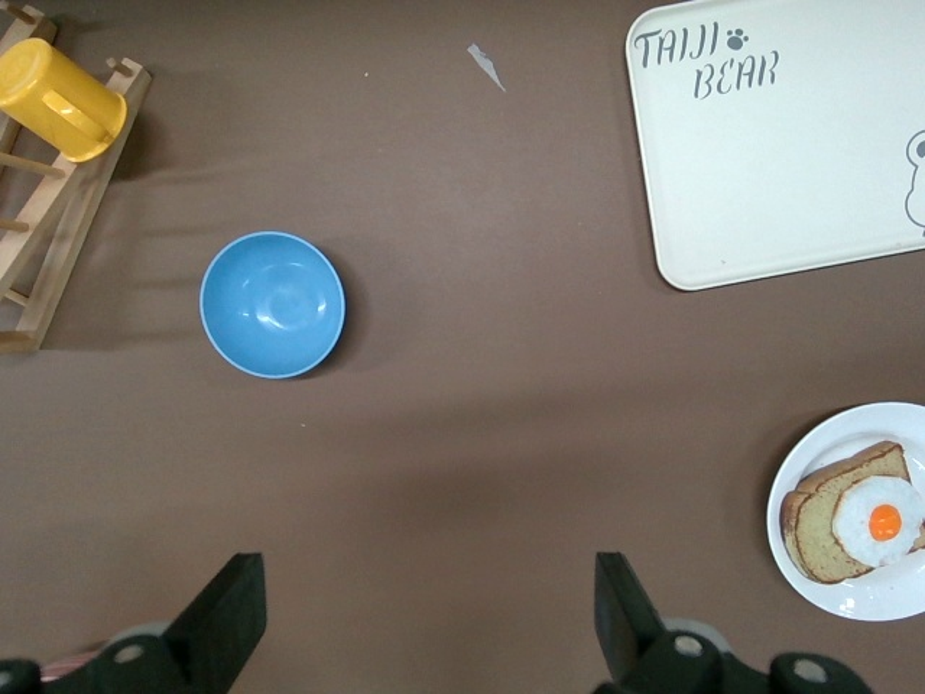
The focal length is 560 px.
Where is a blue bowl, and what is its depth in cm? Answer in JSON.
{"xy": [270, 297], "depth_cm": 55.1}
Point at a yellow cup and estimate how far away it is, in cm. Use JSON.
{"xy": [49, 94], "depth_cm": 44.9}
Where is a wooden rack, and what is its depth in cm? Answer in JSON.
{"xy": [62, 206], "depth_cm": 51.5}
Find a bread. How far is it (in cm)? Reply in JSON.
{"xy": [817, 553], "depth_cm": 52.1}
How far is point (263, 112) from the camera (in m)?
0.546
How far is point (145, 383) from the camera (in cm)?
57.5
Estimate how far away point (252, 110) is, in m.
0.546
